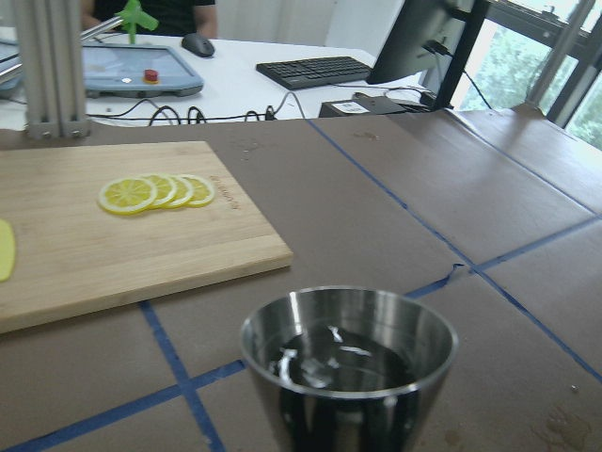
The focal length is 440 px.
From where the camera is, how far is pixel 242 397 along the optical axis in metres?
0.342

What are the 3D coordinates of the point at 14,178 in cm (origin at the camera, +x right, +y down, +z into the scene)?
(-29.1, -5.1, 44.1)

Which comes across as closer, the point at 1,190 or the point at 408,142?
the point at 1,190

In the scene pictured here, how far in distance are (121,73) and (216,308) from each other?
2.314 ft

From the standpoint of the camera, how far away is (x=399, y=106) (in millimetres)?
1072

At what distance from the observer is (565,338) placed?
19.70 inches

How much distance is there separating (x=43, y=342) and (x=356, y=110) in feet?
2.636

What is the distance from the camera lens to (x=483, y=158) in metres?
0.867

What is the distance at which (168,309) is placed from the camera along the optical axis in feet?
1.276

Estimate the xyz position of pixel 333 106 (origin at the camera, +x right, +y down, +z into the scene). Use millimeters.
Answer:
(70, -268, 966)

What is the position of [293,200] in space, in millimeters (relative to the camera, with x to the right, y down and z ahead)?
(-11, -37, 577)

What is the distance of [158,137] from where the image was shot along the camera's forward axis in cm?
60.4

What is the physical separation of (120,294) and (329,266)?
222mm

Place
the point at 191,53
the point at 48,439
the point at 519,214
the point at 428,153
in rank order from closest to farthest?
1. the point at 48,439
2. the point at 519,214
3. the point at 428,153
4. the point at 191,53

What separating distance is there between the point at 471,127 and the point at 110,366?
2.978 feet

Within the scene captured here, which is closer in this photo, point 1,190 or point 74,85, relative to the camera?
point 1,190

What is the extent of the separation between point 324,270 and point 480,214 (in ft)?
1.081

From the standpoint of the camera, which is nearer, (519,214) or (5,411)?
(5,411)

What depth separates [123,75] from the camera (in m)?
0.901

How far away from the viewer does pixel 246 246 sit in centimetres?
45.5

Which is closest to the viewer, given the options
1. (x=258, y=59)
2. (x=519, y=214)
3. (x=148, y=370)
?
(x=148, y=370)

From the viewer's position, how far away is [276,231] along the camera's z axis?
0.516 meters

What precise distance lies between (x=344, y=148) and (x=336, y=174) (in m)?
0.099
